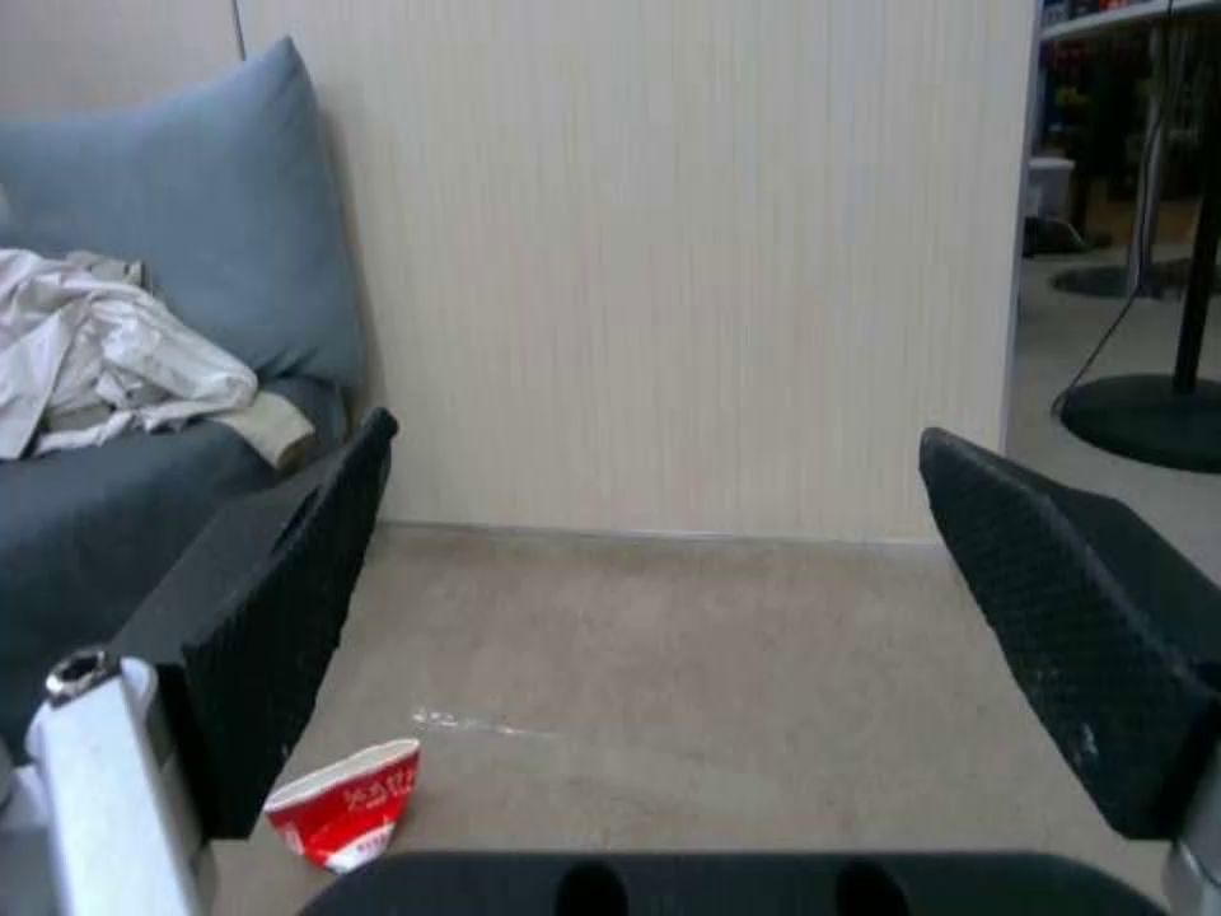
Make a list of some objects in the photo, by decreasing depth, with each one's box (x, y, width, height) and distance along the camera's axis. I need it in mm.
- white bin: [1025, 156, 50, 63]; 2940 mm
- black round table base: [1061, 375, 160, 98]; 1292 mm
- dark gray sofa: [0, 39, 364, 713]; 1024 mm
- blue-gray pillow: [0, 38, 364, 350]; 1024 mm
- white cloth: [0, 248, 257, 211]; 939 mm
- red paper cup: [263, 739, 157, 135]; 663 mm

